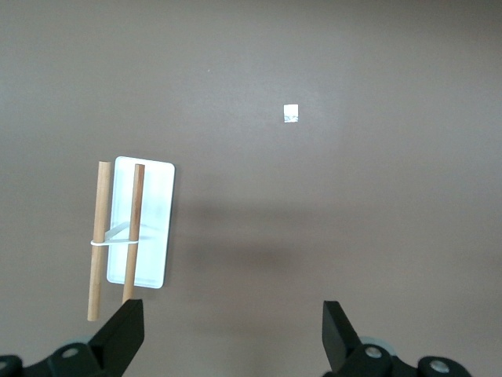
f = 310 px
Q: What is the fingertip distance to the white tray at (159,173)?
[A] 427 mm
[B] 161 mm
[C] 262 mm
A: A
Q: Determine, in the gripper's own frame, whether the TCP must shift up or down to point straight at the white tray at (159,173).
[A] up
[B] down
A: A
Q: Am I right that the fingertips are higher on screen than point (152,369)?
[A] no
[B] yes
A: B
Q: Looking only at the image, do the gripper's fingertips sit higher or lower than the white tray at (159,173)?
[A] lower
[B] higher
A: A
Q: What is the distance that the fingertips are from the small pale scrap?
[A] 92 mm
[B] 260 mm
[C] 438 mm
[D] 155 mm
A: C
